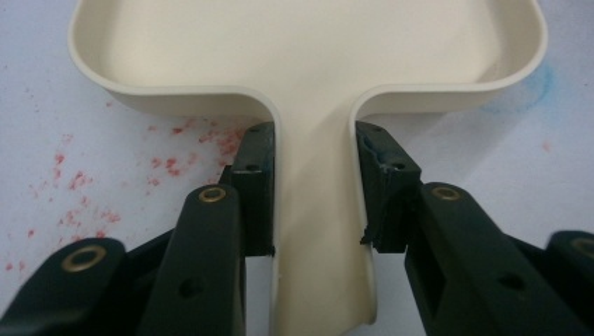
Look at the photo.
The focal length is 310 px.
* **the point at (413, 255) depth from viewpoint:** 7.5 centimetres.
* **the point at (16, 63) or the handle at (315, 210) farther away:** The point at (16, 63).
* **camera-to-point at (114, 175) distance:** 13.7 centimetres.
